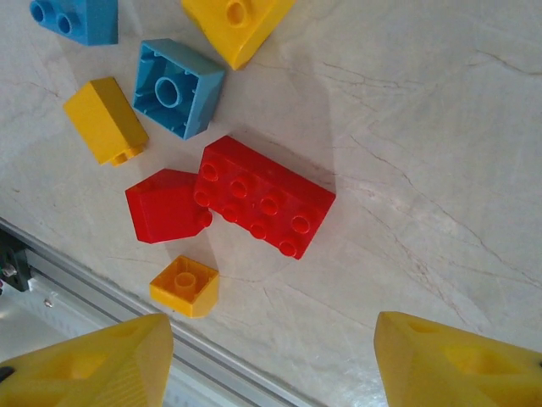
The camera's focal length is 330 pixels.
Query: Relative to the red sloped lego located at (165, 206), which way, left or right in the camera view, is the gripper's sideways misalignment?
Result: right
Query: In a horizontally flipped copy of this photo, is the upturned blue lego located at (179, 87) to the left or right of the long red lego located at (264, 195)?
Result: right
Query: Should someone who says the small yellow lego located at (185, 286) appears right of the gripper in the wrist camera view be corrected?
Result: yes
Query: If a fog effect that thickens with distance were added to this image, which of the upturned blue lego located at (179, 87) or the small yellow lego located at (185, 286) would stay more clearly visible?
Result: the upturned blue lego
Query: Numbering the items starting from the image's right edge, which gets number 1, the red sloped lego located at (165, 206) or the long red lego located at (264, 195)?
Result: the long red lego
